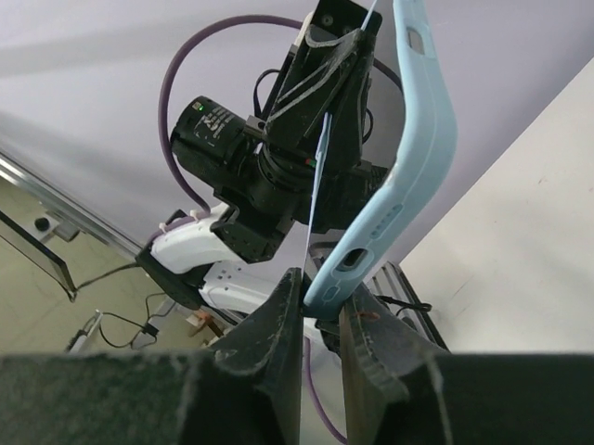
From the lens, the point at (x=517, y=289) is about 46.6 cm away.
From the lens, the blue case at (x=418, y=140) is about 8.7 cm away.
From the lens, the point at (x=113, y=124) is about 75.9 cm away.
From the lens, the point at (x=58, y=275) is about 72.2 cm away.
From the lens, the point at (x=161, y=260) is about 54.3 cm away.
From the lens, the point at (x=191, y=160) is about 34.6 cm away.
